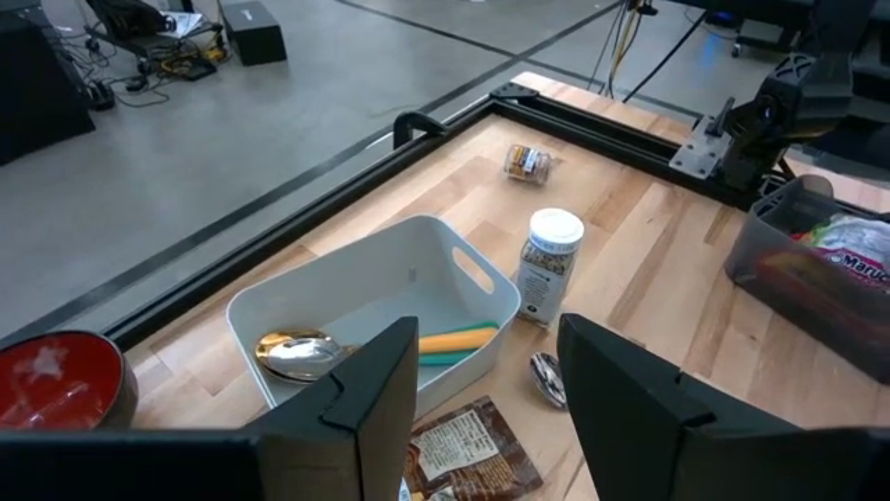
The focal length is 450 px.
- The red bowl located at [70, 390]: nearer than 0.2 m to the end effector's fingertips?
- No.
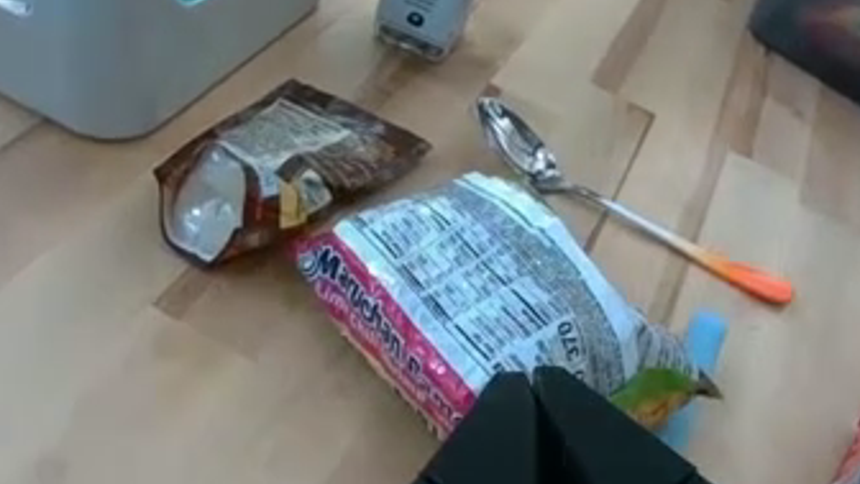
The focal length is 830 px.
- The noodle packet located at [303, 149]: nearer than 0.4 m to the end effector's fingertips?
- Yes.
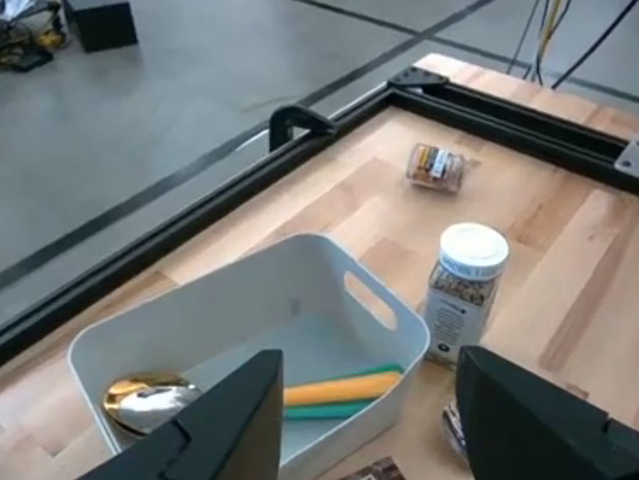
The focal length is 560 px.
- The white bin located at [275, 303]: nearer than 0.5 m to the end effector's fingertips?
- Yes.
